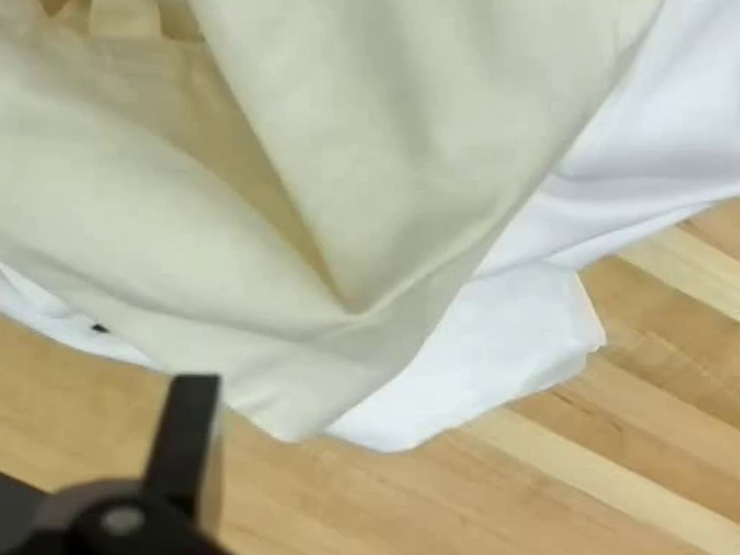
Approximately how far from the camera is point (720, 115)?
43.6 cm

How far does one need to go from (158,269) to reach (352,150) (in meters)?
0.053

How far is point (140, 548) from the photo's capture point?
0.106 meters

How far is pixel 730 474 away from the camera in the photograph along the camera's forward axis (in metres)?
0.551

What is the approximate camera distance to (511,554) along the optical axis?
596 mm

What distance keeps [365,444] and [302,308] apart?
30.4 centimetres

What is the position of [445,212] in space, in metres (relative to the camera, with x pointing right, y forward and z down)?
(0.017, 0.241, -0.015)

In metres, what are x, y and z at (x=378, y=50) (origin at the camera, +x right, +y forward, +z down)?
(0.002, 0.235, -0.050)

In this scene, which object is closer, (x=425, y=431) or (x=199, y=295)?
(x=199, y=295)

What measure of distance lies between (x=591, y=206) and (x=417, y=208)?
8.49 inches

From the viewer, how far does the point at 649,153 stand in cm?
44.0

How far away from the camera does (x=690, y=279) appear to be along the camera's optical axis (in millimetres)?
492

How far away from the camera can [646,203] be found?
1.464ft

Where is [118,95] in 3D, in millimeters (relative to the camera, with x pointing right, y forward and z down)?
(-65, 270, -47)

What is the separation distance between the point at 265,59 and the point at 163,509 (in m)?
0.159

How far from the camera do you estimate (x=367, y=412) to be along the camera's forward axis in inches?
20.84

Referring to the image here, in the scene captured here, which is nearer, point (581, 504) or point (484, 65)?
point (484, 65)

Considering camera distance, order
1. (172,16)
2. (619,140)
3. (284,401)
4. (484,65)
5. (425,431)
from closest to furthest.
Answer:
(484,65) < (284,401) < (172,16) < (619,140) < (425,431)

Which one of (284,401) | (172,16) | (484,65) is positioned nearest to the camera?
(484,65)

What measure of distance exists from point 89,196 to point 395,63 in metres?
0.074

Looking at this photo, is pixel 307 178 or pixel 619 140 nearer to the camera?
pixel 307 178

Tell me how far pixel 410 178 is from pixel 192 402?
113 mm

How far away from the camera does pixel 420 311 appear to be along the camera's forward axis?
0.855ft
